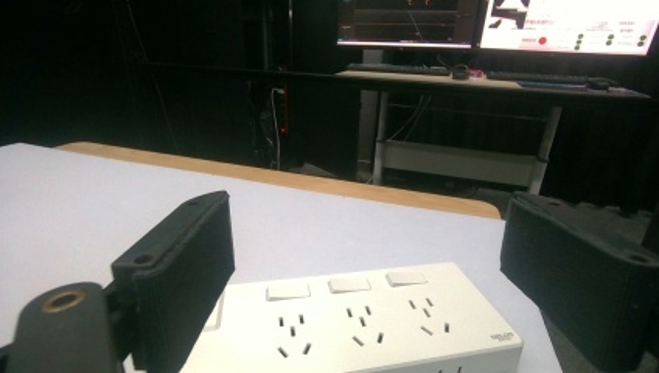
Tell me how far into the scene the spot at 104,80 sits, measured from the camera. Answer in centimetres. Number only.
125.0
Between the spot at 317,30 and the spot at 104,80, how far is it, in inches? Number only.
49.5
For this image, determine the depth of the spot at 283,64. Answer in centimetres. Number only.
220.4
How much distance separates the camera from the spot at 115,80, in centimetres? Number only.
130.0
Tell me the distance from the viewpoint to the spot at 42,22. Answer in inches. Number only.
41.0
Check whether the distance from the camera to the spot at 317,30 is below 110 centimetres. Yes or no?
no
